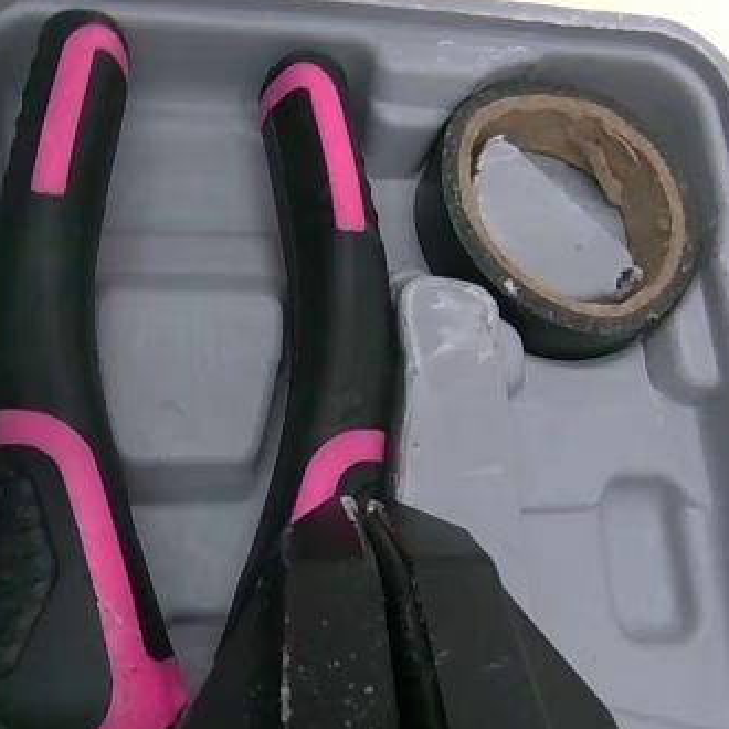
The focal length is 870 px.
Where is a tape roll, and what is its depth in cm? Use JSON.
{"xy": [562, 217], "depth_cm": 12.9}
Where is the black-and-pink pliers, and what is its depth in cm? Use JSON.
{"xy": [65, 564], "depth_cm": 9.5}
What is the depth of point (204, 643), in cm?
11.1
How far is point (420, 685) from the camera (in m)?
0.063
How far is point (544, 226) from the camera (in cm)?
12.8
